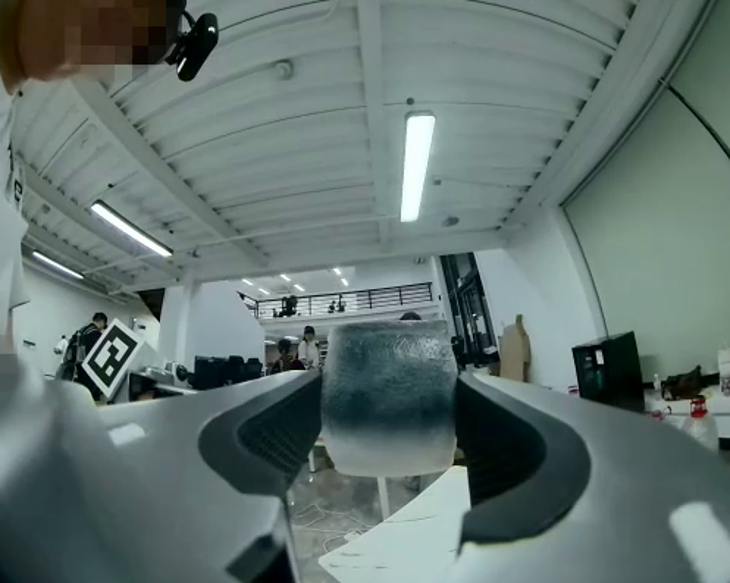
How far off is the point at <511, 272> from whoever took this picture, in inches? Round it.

Approx. 128in.

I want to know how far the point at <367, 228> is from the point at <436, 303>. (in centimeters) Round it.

Approx. 375cm.

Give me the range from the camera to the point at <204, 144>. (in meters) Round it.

Approx. 1.48m.

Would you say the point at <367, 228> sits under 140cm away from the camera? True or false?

False.

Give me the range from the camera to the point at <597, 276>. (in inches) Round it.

Approx. 66in.

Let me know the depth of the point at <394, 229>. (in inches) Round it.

Approx. 123in.

